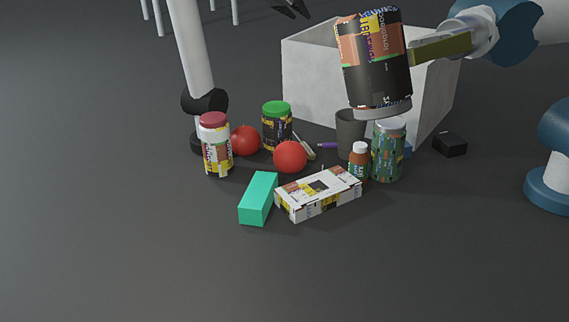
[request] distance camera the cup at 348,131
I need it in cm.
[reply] 97.2
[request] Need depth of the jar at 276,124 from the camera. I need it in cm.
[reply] 100.0
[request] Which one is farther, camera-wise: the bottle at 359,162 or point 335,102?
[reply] point 335,102
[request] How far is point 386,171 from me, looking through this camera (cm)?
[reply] 91.5
